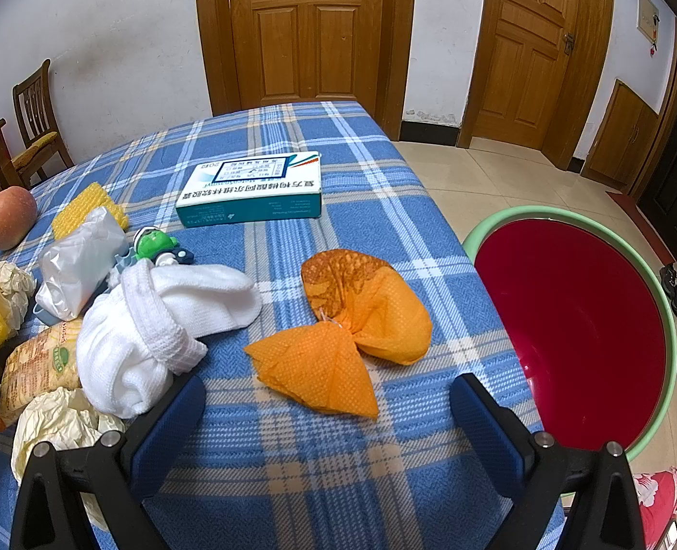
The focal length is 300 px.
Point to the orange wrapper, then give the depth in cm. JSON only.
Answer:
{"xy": [344, 324], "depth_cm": 12.1}

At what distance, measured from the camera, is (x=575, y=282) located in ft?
0.795

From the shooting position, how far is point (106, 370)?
8.1 centimetres

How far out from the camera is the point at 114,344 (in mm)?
87

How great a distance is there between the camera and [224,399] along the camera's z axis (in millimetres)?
113

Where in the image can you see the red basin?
(581,324)

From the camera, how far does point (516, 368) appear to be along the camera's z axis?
122mm

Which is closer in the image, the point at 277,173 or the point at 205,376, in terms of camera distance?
the point at 205,376

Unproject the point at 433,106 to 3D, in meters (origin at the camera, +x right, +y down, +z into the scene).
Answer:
(0.506, -0.894, 1.316)

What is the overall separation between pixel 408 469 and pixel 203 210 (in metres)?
0.180

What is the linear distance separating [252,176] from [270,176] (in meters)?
0.012

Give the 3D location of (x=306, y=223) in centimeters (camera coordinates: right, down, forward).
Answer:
(-2.0, -3.2, 18.0)

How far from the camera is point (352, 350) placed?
11.1cm

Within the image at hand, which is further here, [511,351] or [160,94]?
[160,94]

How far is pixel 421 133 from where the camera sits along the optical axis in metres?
1.435

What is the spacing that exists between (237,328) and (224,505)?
0.083 metres

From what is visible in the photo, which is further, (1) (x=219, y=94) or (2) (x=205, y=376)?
(1) (x=219, y=94)

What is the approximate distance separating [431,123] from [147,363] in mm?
1662

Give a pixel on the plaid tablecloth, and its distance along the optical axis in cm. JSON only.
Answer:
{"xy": [326, 488], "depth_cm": 9.2}

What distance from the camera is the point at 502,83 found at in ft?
4.394
